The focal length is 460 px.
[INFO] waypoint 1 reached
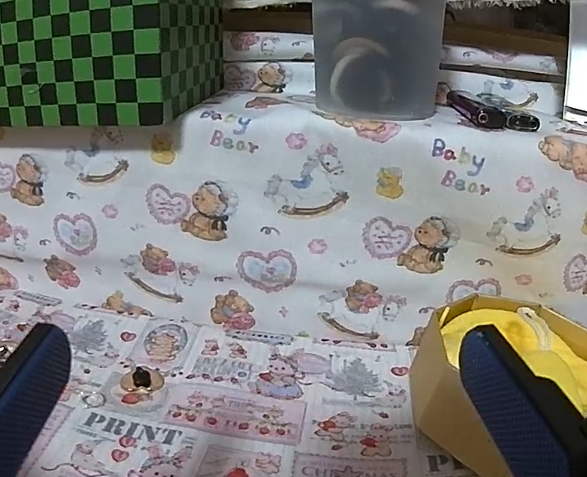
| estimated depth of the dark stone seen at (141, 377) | 247 mm |
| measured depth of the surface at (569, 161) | 225 mm |
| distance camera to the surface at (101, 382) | 243 mm |
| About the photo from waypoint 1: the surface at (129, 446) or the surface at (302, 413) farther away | The surface at (302, 413) |
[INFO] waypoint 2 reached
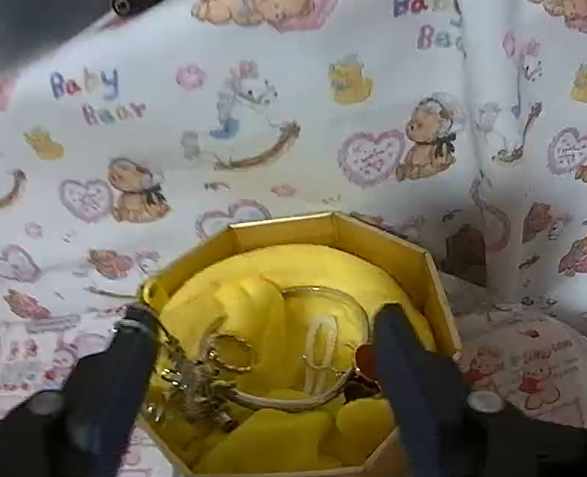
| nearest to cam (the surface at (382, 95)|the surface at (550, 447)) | The surface at (550, 447) |
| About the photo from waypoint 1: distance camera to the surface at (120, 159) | 260 mm |
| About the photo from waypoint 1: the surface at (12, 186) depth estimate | 276 mm |
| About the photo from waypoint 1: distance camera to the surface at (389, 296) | 279 mm |
